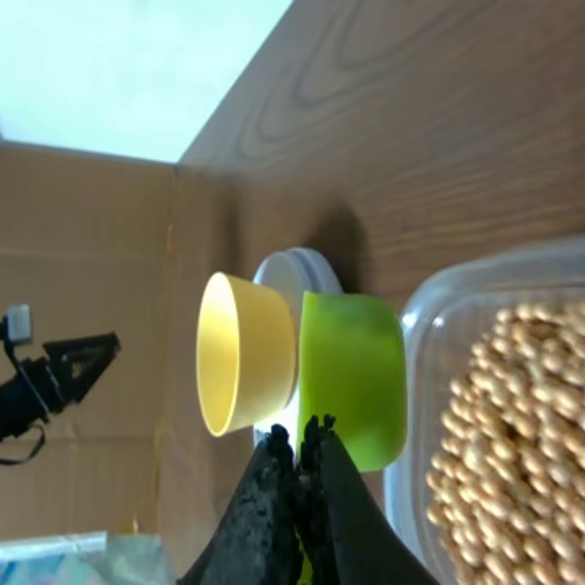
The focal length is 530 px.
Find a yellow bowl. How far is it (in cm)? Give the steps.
Pixel: (247, 338)
Opposite edges: (246, 281), (246, 426)
Apparent size = 426 - 281 = 145 px
Actual size ~ 9.9 cm
Depth = focal length * actual size / apparent size = 530 * 9.9 / 145 = 36.2 cm
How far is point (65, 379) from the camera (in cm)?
56.7
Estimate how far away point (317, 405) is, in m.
0.11
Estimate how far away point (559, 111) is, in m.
0.22
